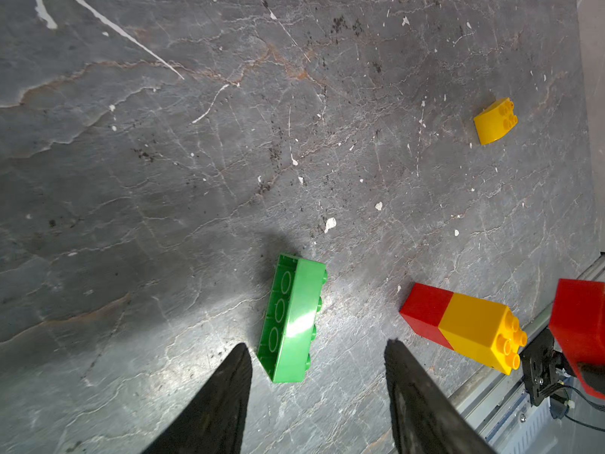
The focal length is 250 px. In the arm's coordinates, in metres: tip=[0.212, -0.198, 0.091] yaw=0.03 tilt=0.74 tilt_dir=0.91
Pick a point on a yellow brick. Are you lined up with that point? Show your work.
Yellow brick: pixel (480, 324)
Spot straight below the gripper: (258, 310)
Offset right in the image: about 0.136 m
Offset up in the image: about -0.012 m
Image right, in the arm's axes = (cos(yaw), sin(yaw)) = (cos(0.03), sin(0.03)) = (1.000, 0.030)
Image up, in the arm's axes = (-sin(yaw), cos(yaw)) = (-0.030, 1.000)
Move = offset right * image right + offset up * image up = 0.136 * (1.000, 0.030) + (-0.012) * (-0.030, 1.000) = (0.136, -0.008) m
Goal = tip + move = (0.212, -0.198) + (0.136, -0.008) = (0.348, -0.206) m
Length of the move = sqrt(0.136^2 + (-0.008)^2) = 0.136 m
Lined up (within 0.02 m)? 0.136 >= 0.02, so no
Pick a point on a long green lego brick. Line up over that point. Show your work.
Long green lego brick: pixel (301, 276)
Spot straight below the gripper: (258, 310)
Offset right in the image: about 0.015 m
Offset up in the image: about 0.024 m
Image right, in the arm's axes = (cos(yaw), sin(yaw)) = (cos(0.03), sin(0.03)) = (1.000, 0.030)
Image up, in the arm's axes = (-sin(yaw), cos(yaw)) = (-0.030, 1.000)
Move = offset right * image right + offset up * image up = 0.015 * (1.000, 0.030) + 0.024 * (-0.030, 1.000) = (0.014, 0.024) m
Goal = tip + move = (0.212, -0.198) + (0.014, 0.024) = (0.226, -0.174) m
Length of the move = sqrt(0.014^2 + 0.024^2) = 0.028 m
Lined up before moving (within 0.02 m)? 0.028 >= 0.02, so no
